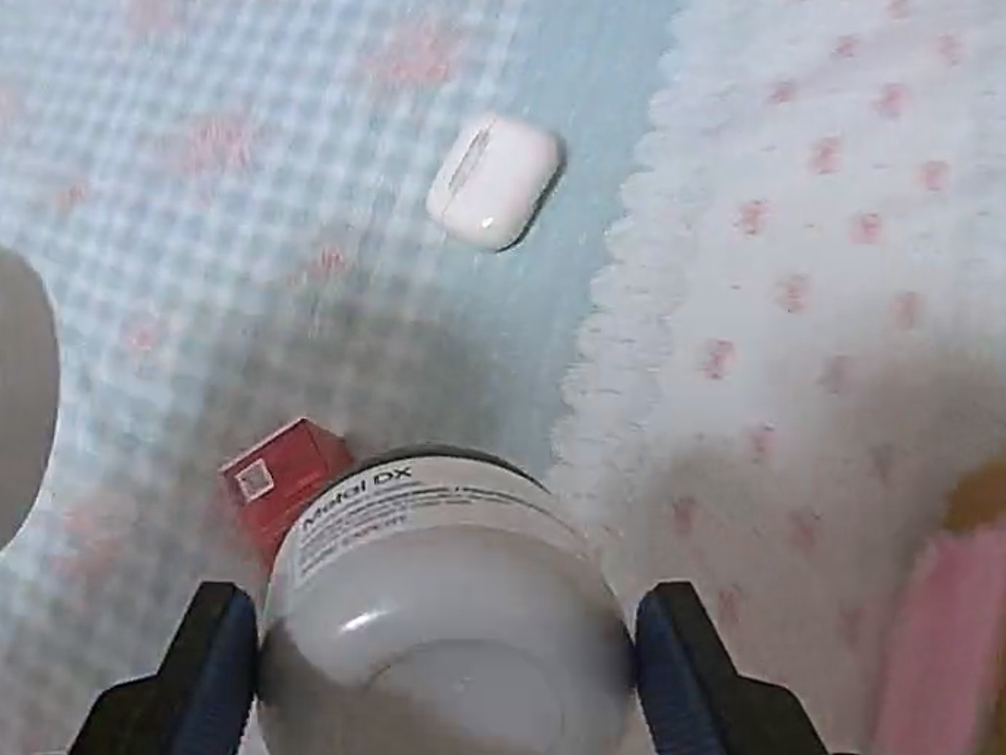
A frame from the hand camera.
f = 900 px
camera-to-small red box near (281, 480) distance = 334 millimeters.
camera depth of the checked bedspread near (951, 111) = 324 millimeters.
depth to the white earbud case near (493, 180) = 361 millimeters.
